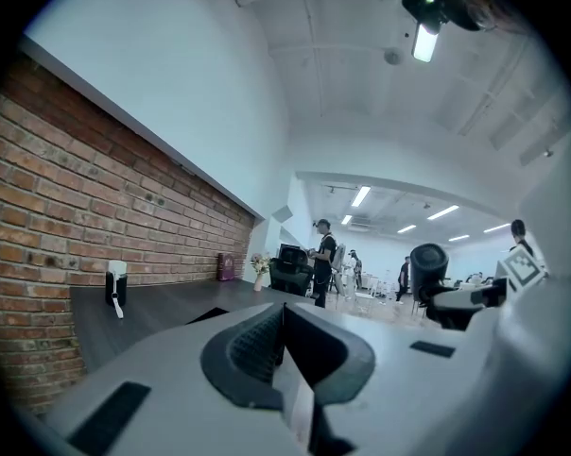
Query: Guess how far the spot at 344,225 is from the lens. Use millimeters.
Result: 5715 mm
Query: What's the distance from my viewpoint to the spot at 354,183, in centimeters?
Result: 180.2 cm
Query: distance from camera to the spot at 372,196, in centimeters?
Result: 384.8 cm
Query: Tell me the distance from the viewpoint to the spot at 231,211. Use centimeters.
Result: 120.6 cm
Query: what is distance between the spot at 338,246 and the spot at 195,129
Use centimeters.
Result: 218.9 cm
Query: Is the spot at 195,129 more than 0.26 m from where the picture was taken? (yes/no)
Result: yes
